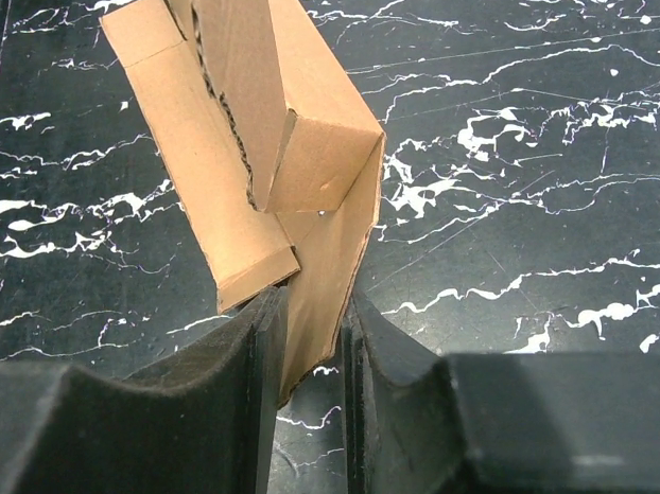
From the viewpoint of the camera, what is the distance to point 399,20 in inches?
11.15

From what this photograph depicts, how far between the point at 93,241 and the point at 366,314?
0.207 m

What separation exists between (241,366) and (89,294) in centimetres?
19.4

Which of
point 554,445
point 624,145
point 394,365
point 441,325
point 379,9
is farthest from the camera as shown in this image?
point 379,9

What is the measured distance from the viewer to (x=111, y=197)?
257 millimetres

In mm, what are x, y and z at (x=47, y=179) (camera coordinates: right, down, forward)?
(-181, -43, 265)

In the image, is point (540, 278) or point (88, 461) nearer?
point (88, 461)

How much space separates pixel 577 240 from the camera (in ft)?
0.738

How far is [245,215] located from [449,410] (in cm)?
21.8

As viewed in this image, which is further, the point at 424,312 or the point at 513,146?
the point at 513,146

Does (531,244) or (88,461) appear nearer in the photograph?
(88,461)

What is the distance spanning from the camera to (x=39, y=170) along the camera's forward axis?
0.268 m

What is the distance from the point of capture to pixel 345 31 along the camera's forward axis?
28.4cm

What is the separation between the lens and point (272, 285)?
0.199 metres

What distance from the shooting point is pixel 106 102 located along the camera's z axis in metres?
0.281

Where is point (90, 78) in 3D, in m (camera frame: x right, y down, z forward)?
(-0.167, -0.117, 0.289)

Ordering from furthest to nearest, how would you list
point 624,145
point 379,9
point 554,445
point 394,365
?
point 379,9 → point 624,145 → point 394,365 → point 554,445

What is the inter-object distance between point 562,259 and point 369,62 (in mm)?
170

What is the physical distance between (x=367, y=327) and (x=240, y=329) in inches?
1.18

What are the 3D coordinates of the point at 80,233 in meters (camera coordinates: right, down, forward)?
(-0.151, -0.008, 0.251)

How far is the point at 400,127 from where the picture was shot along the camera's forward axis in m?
0.256

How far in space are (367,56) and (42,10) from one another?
0.251m

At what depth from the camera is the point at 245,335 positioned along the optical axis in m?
0.093
